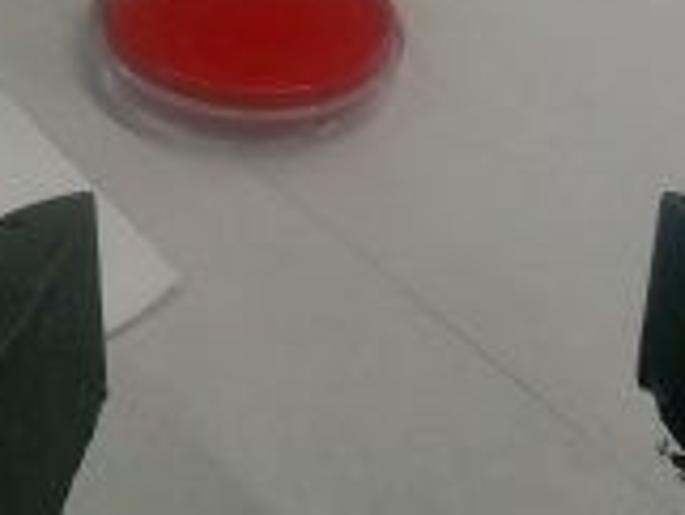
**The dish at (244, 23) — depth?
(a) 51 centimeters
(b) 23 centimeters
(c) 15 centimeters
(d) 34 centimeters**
(b)

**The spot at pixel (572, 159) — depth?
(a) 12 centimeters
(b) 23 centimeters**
(b)

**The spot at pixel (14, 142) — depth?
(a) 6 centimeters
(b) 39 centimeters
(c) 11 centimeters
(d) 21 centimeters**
(d)

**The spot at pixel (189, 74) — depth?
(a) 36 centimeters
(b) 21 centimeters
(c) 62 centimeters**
(b)

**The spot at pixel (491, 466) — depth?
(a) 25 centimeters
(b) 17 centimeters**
(b)

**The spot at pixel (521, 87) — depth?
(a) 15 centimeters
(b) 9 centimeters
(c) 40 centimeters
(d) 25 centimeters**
(d)

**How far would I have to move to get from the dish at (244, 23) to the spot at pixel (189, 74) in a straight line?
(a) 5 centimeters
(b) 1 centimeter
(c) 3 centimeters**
(c)

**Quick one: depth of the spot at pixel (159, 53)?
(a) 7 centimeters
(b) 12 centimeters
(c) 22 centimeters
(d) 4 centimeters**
(c)

